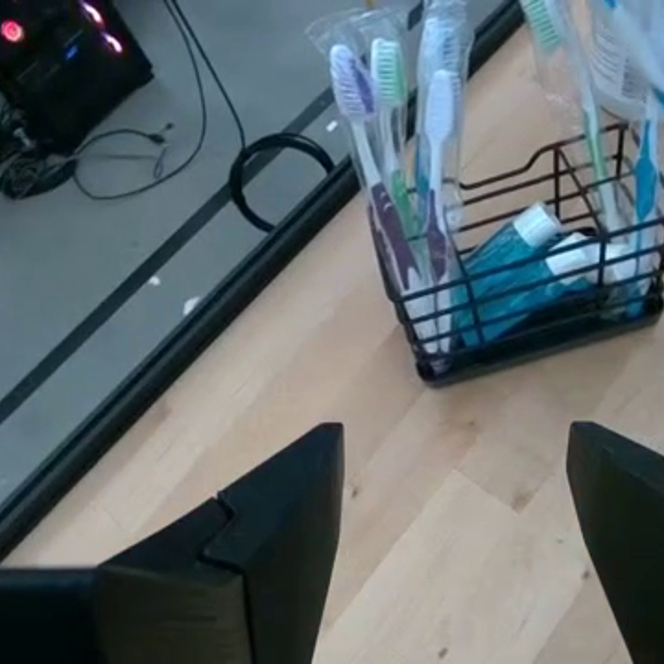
In this picture, the basket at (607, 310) is left of the gripper or right?
Answer: Right
In this picture, the white cap at (533, 224) is left of the gripper or right?
Answer: Right
In this picture, the toothbrush at (550, 35) is left of the gripper or right?
Answer: Right
Looking at this wrist-camera photo, should the end effector go up or down to be pointed right at the toothbrush at (550, 35)?
Answer: Up
